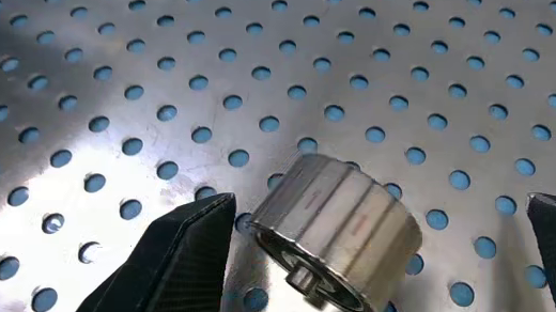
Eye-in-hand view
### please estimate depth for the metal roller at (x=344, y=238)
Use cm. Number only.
8.7

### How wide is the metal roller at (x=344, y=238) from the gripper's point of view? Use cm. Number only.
3.5

